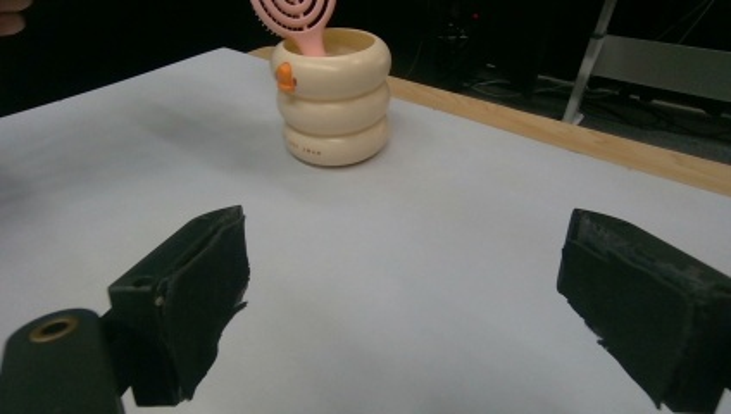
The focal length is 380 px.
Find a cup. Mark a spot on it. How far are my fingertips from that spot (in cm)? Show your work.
Where the fingertips would meet: pixel (394, 228), depth: about 11.2 cm
Cup: pixel (333, 95), depth: about 29.5 cm
Forward = object depth - fingertip depth = 29.5 - 11.2 = 18.3 cm
Right of the fingertips: about -3.3 cm
Down from the fingertips: about -9.4 cm
Straight-line distance = sqrt(forward^2 + right^2 + down^2) = sqrt(18.3^2 + (-3.3)^2 + (-9.4)^2) = 20.8 cm
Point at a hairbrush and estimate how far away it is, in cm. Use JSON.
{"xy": [283, 18], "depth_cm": 28.8}
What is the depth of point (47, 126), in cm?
42.0
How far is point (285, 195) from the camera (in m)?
0.316
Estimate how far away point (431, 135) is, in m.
0.387
